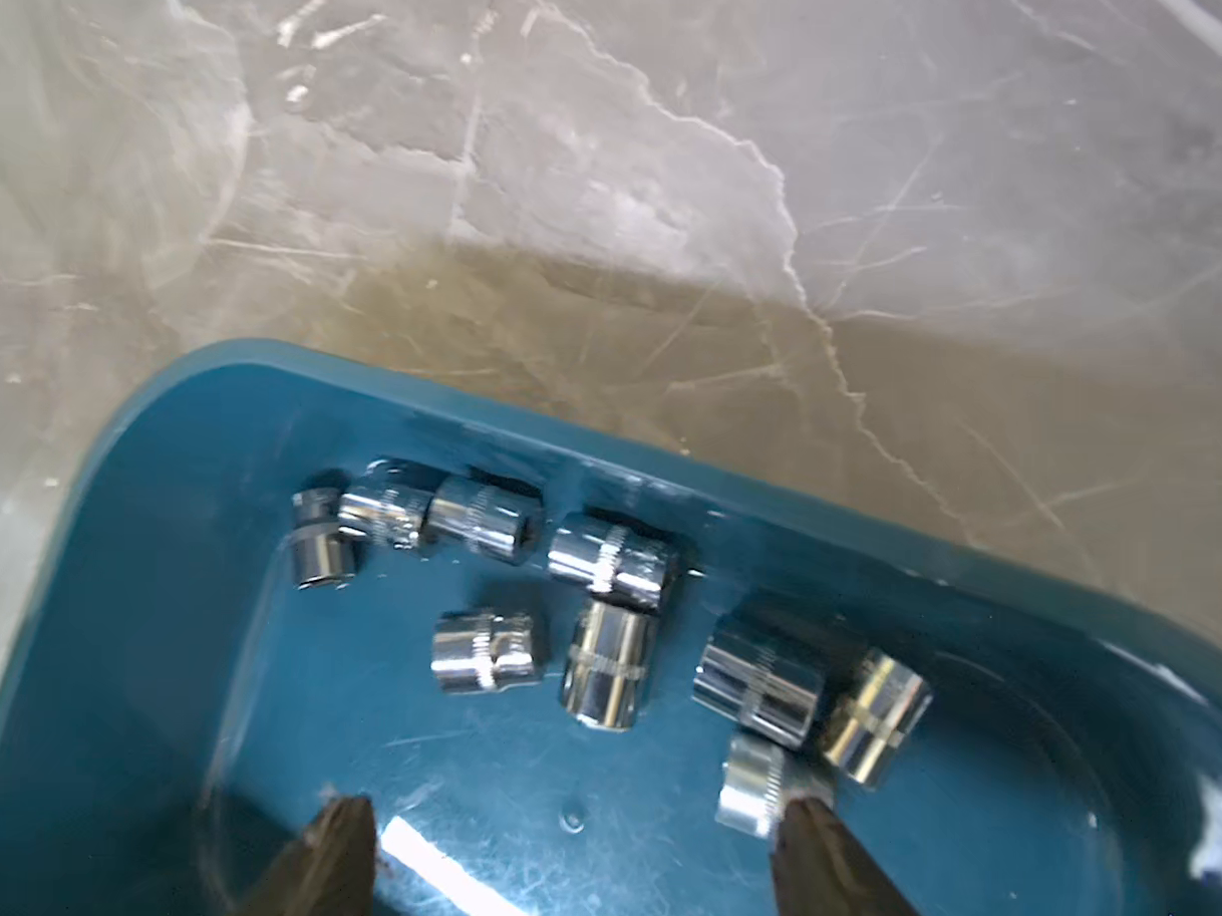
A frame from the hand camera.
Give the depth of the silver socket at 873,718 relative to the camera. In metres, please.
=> 0.14 m
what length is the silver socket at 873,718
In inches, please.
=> 1 in
